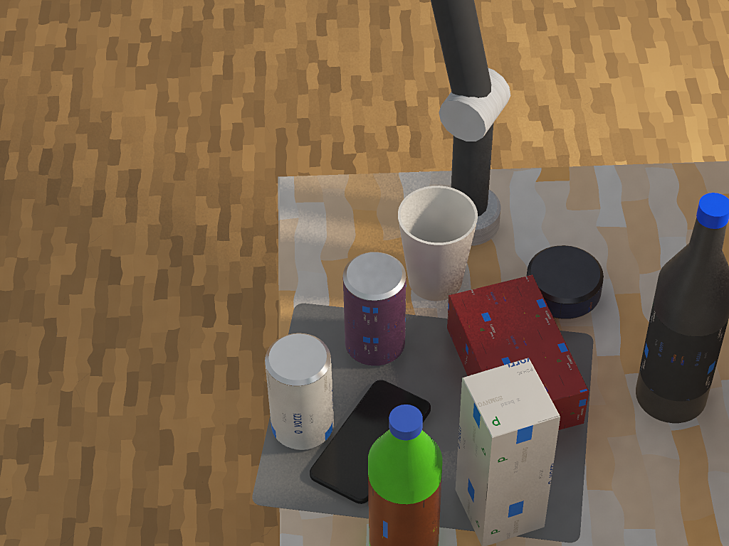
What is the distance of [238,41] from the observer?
312.2 cm

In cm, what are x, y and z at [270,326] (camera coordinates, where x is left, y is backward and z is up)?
(15.7, -266.7, -8.9)

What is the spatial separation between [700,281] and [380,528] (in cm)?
38.6

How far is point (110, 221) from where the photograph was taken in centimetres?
282.2

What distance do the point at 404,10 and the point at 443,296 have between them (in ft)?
4.866

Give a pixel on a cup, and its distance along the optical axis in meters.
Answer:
(436,225), 1.801 meters

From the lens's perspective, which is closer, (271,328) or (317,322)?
(317,322)

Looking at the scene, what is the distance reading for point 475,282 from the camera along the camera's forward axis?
5.972ft

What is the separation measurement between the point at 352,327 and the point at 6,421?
1027 mm

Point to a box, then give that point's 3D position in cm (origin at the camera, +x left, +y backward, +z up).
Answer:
(515, 335), at (-15.9, -169.5, -6.7)

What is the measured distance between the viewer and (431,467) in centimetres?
146.5

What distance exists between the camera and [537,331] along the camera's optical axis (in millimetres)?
1698

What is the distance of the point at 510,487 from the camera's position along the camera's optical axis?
1.529 meters

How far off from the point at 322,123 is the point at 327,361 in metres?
1.424

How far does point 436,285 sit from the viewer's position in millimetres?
1777

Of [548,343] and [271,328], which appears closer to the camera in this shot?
[548,343]

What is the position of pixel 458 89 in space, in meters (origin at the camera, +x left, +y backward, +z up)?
(-0.099, -1.693, 0.194)

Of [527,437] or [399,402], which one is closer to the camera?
[527,437]

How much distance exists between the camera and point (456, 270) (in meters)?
1.764
